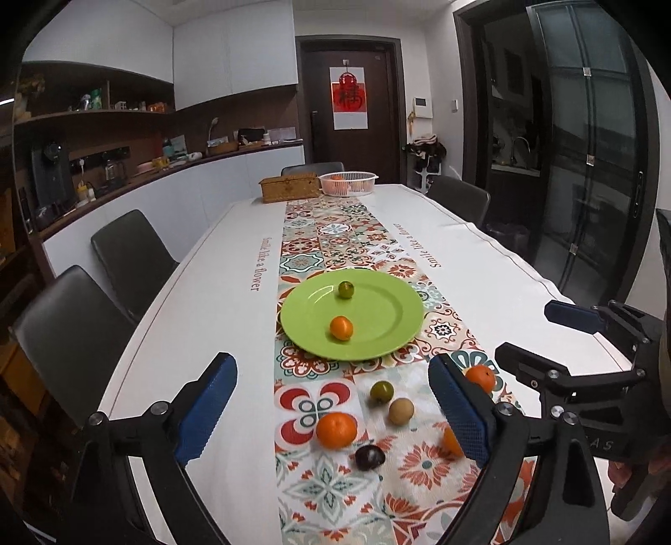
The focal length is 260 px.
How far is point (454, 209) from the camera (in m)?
0.829
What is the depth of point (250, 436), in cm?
23.8
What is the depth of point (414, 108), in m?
1.916
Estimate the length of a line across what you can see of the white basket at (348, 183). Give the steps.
Physical size ≈ 23.7 cm
Opposite edges: (321, 185), (375, 182)
Size in pixels = √((375 - 321)² + (185 - 182)²) = 54 px
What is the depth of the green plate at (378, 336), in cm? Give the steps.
Physical size ≈ 21.6 cm
Opposite edges: (279, 315), (424, 315)
Size in pixels = 424 - 279 = 145 px
Distance from the camera = focal length · physical size / size in pixels = 260 · 21.6 / 145 = 38.7 cm
